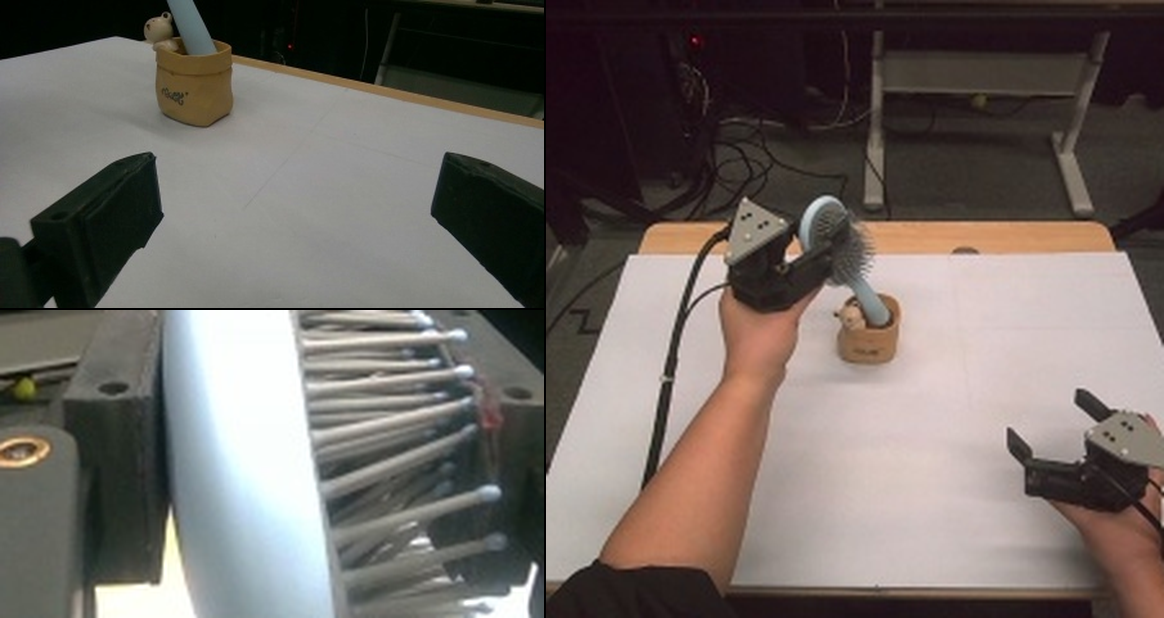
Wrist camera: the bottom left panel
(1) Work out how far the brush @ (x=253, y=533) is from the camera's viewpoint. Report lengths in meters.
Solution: 0.08
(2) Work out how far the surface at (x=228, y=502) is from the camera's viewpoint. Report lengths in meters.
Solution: 0.08
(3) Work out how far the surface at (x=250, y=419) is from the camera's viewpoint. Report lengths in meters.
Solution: 0.08
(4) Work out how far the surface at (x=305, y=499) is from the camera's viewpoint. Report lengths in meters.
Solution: 0.08
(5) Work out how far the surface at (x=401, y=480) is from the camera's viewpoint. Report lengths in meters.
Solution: 0.10
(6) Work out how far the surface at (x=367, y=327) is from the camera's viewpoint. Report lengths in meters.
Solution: 0.12
